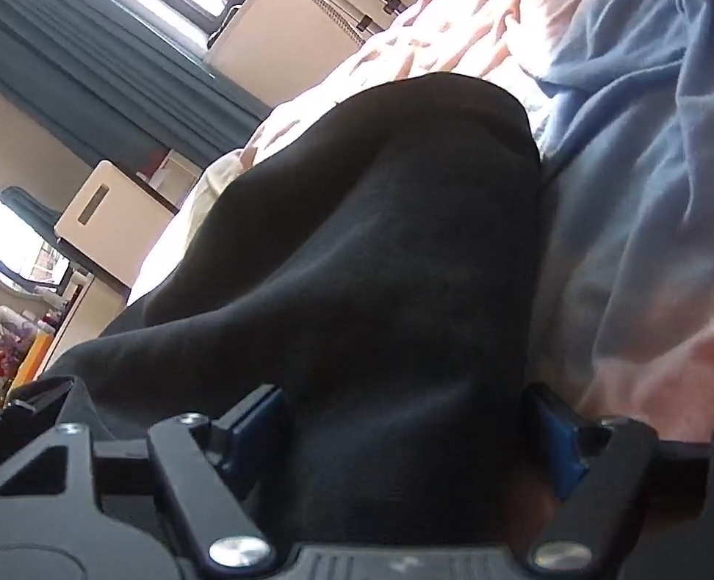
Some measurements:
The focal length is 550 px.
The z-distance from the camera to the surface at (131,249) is 154.0 centimetres.
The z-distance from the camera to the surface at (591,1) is 24.1 centimetres.
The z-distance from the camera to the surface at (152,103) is 190.4 centimetres.
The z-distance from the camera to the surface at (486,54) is 32.8 centimetres.
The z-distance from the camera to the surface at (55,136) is 205.0 centimetres.
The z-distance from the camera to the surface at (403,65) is 43.8 centimetres.
